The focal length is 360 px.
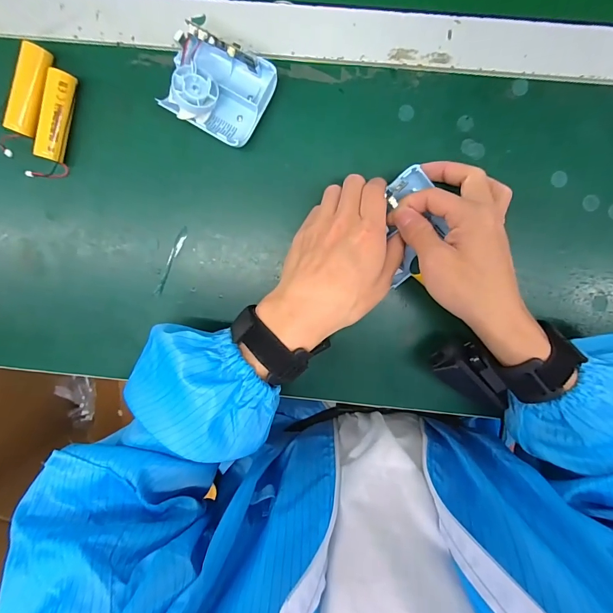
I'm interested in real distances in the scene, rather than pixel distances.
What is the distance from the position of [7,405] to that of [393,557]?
36.51 inches

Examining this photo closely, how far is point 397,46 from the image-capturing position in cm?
30.2

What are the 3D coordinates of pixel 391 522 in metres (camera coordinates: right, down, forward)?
(0.052, 0.134, 0.227)

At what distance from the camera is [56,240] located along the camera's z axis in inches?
12.98

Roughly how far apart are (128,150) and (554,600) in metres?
0.419

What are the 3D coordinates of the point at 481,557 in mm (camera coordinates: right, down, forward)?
(87, 125, 184)

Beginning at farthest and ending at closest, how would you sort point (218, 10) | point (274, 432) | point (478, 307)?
point (274, 432)
point (218, 10)
point (478, 307)

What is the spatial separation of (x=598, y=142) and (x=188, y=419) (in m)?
0.397

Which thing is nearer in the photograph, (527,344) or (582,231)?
(527,344)

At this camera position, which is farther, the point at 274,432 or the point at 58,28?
the point at 274,432

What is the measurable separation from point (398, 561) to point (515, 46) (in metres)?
0.387

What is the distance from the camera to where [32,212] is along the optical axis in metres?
0.327

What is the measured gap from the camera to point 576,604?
178 millimetres

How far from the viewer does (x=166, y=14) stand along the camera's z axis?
30.0 centimetres

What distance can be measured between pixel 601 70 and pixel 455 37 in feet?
0.397

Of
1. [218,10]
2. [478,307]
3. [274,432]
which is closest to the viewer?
[478,307]

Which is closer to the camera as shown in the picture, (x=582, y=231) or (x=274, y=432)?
(x=582, y=231)

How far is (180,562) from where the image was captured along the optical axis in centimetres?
21.0

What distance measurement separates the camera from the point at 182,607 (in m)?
0.191

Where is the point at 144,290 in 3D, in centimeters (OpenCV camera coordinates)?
(-15.2, -1.5, 33.5)

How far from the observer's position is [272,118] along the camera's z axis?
31.6cm

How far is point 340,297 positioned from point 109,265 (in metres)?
0.224

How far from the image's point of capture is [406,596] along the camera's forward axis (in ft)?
0.606
